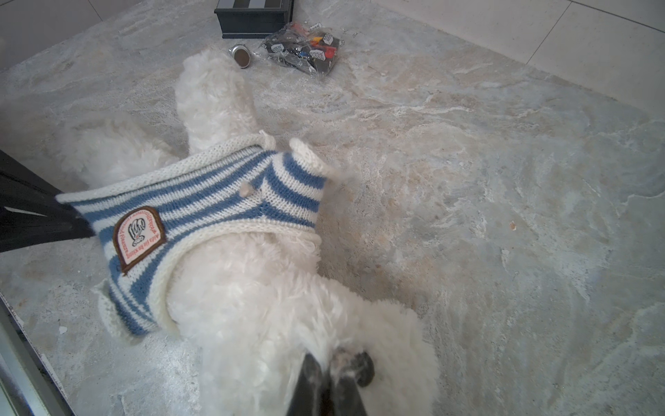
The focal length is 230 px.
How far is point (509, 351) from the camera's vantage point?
0.22m

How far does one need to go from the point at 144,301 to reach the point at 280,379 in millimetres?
104

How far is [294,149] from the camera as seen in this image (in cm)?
15.6

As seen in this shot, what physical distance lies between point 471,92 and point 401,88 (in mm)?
109

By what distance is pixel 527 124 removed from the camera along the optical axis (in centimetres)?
34.1

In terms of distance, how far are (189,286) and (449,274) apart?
24.4cm

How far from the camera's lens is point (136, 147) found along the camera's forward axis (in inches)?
7.20

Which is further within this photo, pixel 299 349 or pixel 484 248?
pixel 484 248

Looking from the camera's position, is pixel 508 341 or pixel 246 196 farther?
pixel 508 341

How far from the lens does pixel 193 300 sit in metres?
0.13

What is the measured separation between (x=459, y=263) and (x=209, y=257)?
249 millimetres

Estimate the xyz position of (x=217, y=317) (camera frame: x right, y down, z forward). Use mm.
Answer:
(-51, 44, 117)

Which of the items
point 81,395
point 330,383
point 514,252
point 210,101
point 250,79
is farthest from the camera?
point 250,79

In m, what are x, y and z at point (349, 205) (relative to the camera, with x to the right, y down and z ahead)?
(0.036, -0.021, 0.286)

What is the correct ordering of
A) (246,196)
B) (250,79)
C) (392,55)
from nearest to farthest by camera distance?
(246,196) < (250,79) < (392,55)

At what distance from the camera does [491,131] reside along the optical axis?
0.34 meters

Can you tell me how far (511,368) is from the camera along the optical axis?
0.709ft

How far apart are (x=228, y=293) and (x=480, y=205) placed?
0.980 feet

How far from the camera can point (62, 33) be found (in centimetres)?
47.3

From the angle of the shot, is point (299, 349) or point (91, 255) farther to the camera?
point (91, 255)

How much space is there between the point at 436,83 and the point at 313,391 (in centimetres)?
44.2

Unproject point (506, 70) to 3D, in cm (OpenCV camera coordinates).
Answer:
(31.0, -23.9, 39.0)

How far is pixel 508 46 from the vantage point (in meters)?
0.42
